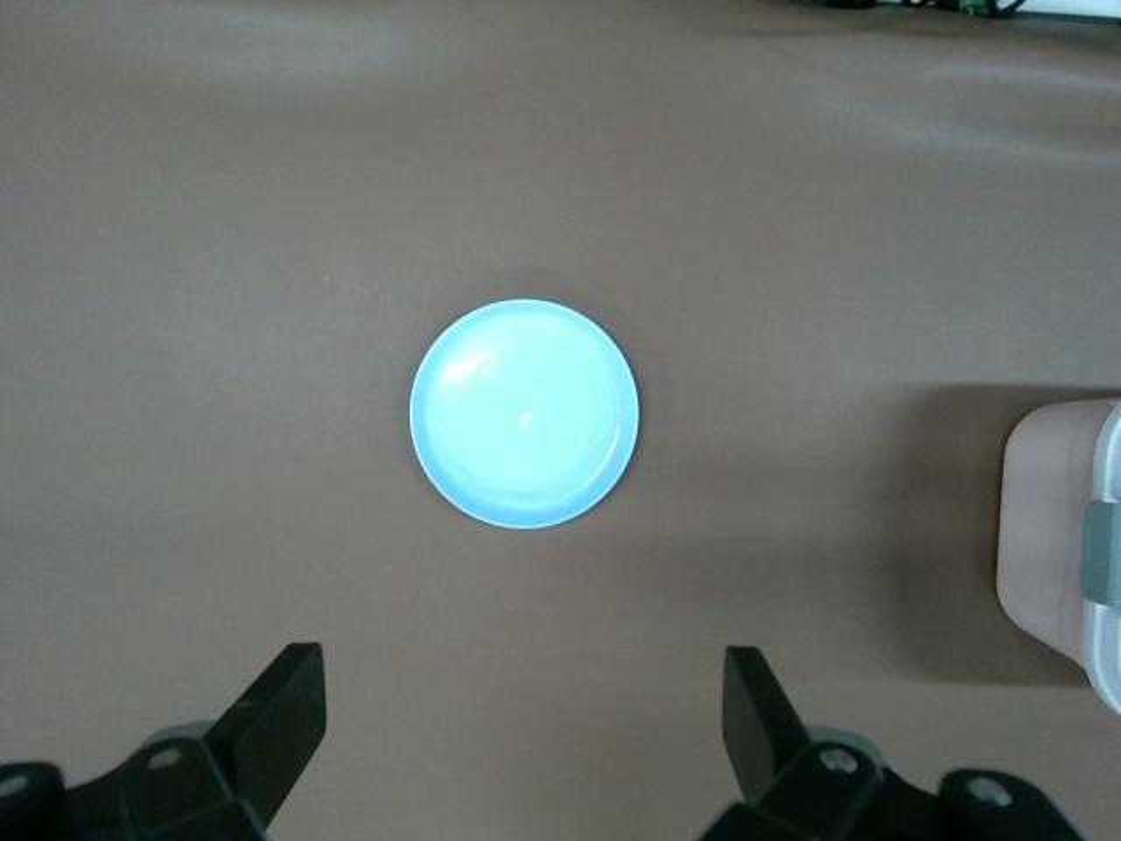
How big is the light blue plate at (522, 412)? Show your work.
True size ≈ 18.6 cm
Edges: (524, 300), (524, 528)
Size in the image = 528 - 300 = 228 px
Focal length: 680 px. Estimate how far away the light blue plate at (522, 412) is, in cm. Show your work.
Depth = focal length · true size / size in the image = 680 · 18.6 / 228 = 55.5 cm
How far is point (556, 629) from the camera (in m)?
0.575
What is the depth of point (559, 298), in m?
0.566
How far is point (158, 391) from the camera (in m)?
0.563
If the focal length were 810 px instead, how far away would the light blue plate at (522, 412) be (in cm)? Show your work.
Depth = focal length · true size / size in the image = 810 · 18.6 / 228 = 66.1 cm
